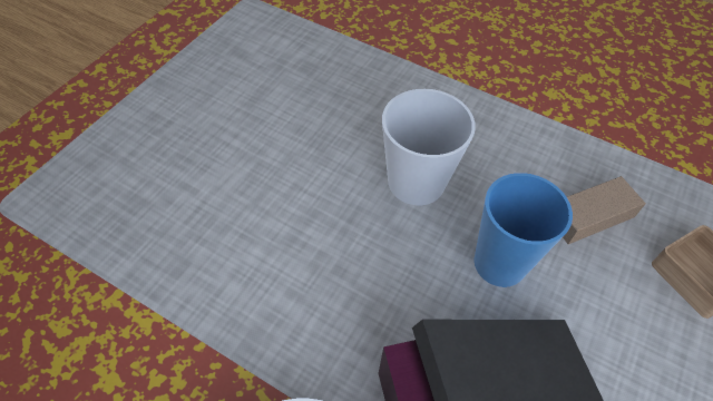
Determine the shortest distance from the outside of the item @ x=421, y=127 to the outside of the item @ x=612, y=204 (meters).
about 0.10 m

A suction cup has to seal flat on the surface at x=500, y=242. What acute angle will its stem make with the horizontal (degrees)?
about 6 deg

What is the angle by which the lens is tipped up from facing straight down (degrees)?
about 35 deg

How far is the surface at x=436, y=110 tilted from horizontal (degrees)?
about 82 deg

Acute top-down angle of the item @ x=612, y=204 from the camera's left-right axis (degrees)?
about 24 deg

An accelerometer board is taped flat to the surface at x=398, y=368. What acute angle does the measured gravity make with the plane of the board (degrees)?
about 90 deg

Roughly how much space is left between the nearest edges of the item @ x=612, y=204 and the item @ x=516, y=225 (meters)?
about 0.05 m

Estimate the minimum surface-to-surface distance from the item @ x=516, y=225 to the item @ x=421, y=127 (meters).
about 0.04 m

